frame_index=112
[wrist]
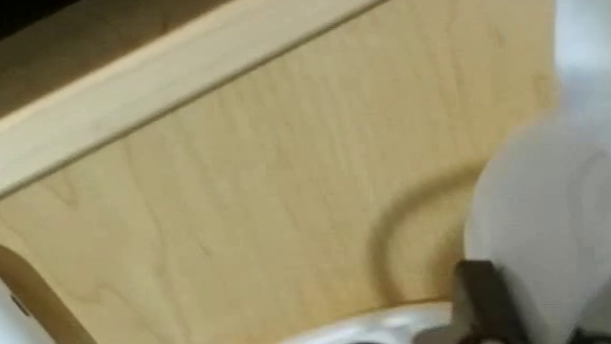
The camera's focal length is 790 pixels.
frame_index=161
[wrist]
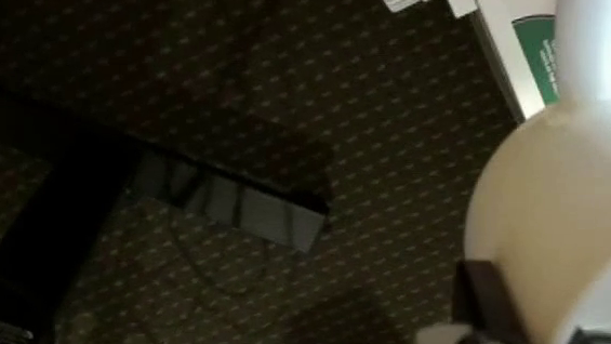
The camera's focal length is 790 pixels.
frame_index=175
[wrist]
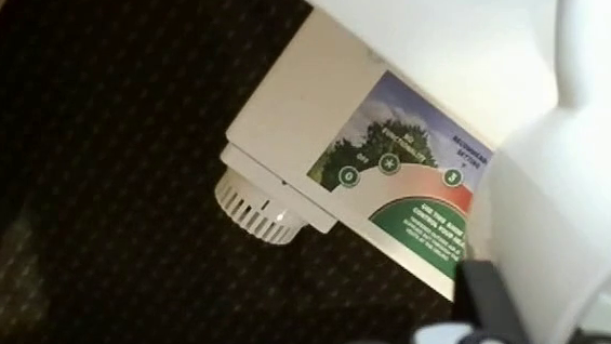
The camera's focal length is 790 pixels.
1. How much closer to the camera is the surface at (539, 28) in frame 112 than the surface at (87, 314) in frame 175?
989 millimeters
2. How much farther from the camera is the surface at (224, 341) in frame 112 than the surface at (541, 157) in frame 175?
93 millimeters
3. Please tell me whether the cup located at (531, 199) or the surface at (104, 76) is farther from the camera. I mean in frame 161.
The surface at (104, 76)
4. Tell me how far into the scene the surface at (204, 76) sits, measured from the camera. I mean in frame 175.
1113 millimeters
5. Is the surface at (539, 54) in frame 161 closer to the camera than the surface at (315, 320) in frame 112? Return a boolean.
False
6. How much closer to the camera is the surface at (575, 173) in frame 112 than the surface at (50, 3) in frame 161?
937 millimeters
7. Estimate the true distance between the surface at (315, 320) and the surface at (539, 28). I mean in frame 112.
116 millimeters
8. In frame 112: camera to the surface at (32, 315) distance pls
239 millimeters
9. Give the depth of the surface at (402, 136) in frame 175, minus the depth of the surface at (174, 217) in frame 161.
-779 millimeters
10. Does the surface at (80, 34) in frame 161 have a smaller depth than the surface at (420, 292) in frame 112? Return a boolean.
False
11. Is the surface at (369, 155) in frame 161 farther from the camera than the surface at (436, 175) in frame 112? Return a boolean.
True
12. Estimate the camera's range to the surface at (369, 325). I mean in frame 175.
1208 millimeters
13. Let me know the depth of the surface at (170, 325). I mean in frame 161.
1316 millimeters
